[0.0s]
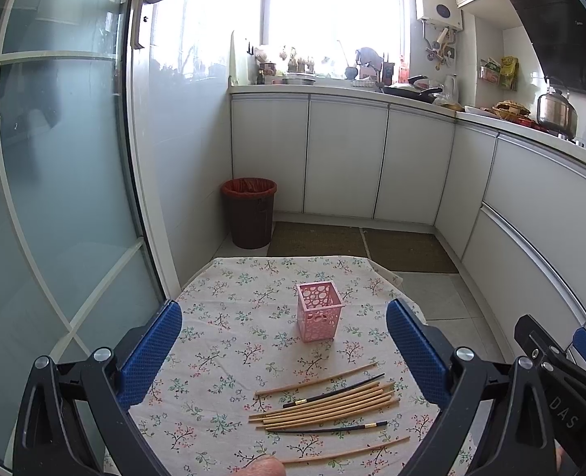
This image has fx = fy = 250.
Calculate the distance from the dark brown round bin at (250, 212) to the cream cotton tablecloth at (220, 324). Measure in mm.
~688mm
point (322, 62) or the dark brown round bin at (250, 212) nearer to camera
the dark brown round bin at (250, 212)
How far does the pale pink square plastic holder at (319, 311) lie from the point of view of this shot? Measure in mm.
~443mm
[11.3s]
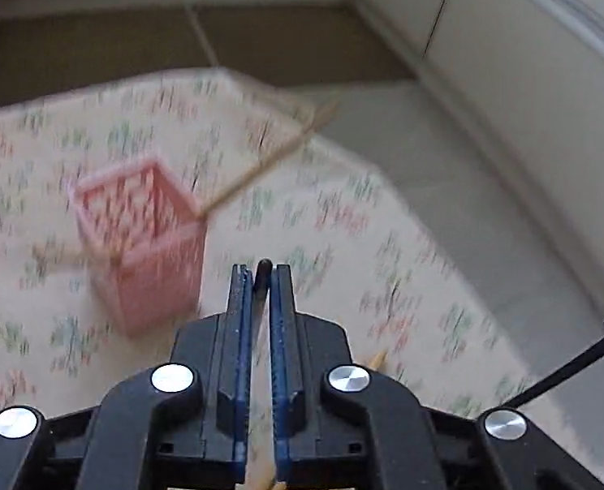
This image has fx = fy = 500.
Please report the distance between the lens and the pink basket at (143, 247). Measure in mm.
~295mm
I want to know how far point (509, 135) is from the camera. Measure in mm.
~920mm
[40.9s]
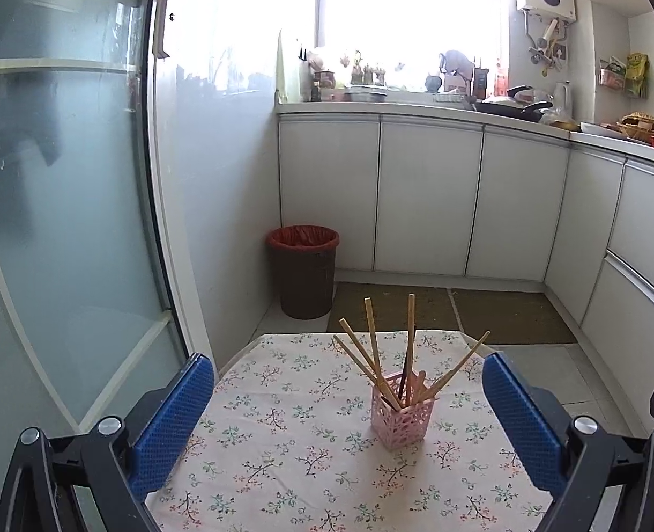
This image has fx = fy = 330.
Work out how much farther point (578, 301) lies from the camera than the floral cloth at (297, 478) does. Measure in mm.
~576mm
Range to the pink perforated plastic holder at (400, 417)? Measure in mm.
~421mm
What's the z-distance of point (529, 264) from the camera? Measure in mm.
~1279mm
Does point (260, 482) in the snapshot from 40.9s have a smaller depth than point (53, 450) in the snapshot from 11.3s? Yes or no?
no
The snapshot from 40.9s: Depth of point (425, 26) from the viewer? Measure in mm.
~1453mm
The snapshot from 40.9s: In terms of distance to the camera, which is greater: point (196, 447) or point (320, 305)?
point (320, 305)
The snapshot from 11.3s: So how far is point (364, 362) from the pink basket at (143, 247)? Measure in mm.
~199mm
